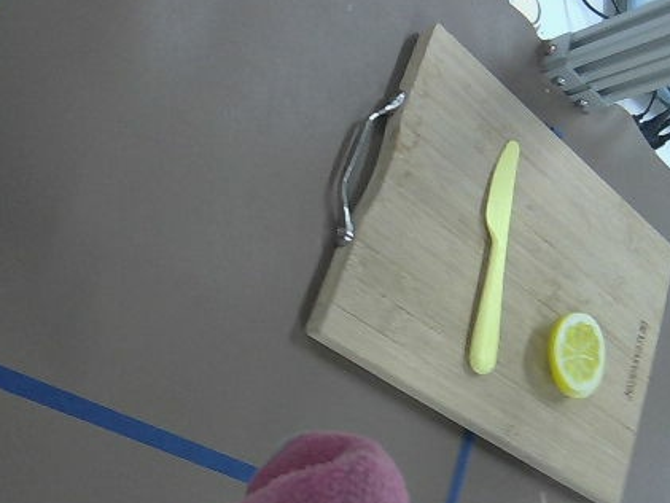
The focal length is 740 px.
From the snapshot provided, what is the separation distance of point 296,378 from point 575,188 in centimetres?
29.9

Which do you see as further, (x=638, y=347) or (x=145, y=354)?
(x=638, y=347)

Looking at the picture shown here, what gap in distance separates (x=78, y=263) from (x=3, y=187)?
0.051 meters

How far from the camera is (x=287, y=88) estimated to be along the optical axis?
45.4 cm

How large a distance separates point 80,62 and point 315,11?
0.163m

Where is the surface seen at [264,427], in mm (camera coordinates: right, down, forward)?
(-40, 102, 423)

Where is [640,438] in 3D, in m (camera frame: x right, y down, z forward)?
(0.268, 0.165, 0.662)

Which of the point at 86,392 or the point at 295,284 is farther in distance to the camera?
the point at 295,284

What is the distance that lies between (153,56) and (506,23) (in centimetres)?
30.6

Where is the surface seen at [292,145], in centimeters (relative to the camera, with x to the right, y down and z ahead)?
(-2.6, -6.4, 45.3)

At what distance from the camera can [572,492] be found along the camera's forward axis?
23.33 inches

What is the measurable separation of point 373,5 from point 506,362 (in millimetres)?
264

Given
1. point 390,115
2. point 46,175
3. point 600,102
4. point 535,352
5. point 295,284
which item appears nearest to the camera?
point 46,175

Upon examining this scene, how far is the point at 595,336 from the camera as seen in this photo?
586 millimetres

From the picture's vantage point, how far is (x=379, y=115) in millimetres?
487

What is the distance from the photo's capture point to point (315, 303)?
44.5 centimetres

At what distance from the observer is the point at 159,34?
0.404 m

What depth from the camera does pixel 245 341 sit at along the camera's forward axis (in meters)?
0.420

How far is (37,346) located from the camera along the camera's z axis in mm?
348

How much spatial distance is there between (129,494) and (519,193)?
35.1 centimetres

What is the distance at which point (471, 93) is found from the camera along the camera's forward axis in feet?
1.762

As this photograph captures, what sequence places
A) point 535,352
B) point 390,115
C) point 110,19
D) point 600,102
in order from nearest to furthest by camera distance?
point 110,19 → point 390,115 → point 535,352 → point 600,102

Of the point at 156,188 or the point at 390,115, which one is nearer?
the point at 156,188
